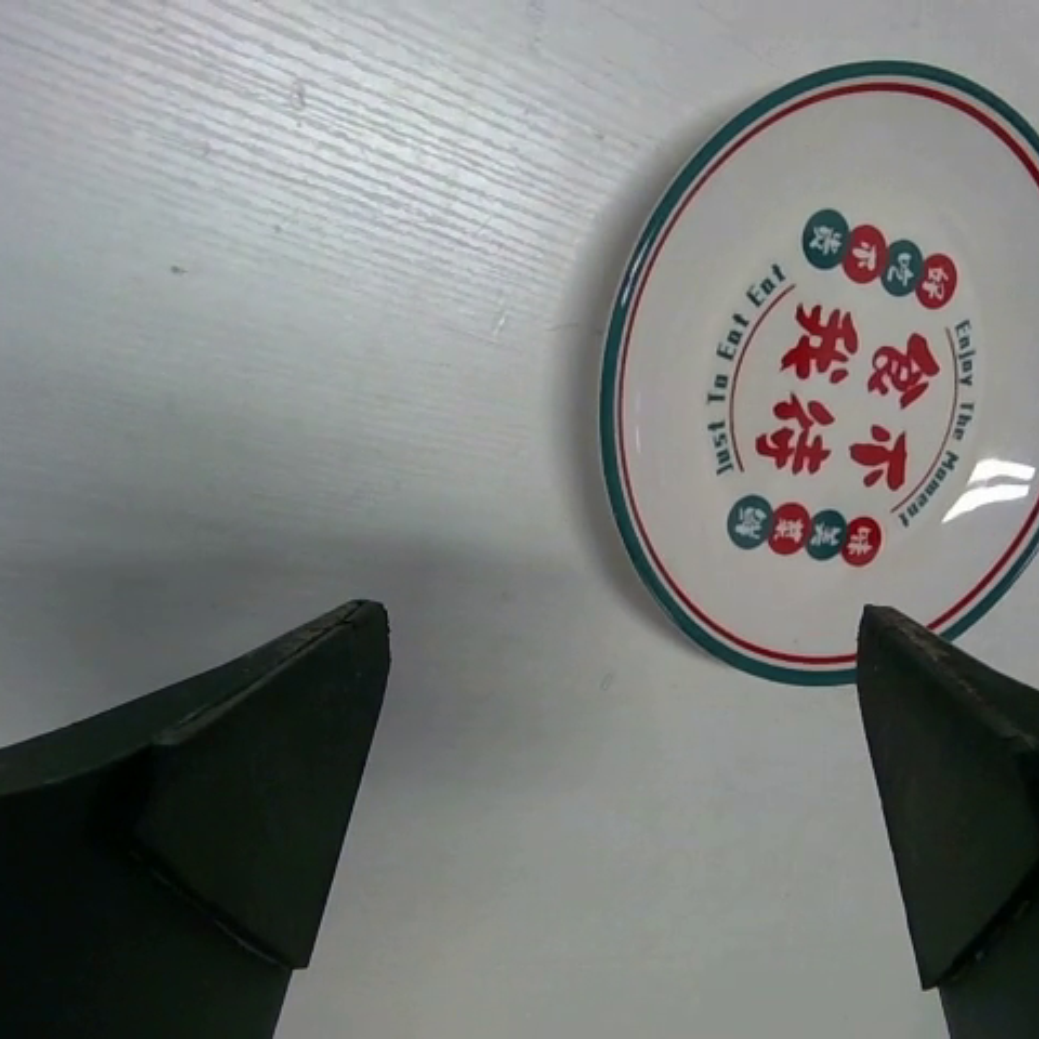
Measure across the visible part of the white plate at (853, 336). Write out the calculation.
Real size ≈ 19.7 cm
Edges: (806, 681), (894, 64)
Apparent size = √((894 − 806)² + (681 − 64)²) = 623 px
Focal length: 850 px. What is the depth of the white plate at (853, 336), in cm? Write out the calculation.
Distance from the camera = focal length × real size ÷ apparent size = 850 × 19.7 ÷ 623 = 26.9 cm
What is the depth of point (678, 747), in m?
0.304
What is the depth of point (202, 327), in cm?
20.9
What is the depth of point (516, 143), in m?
0.229
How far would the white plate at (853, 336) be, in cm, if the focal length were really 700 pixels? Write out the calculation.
Distance from the camera = focal length × real size ÷ apparent size = 700 × 19.7 ÷ 623 = 22.1 cm
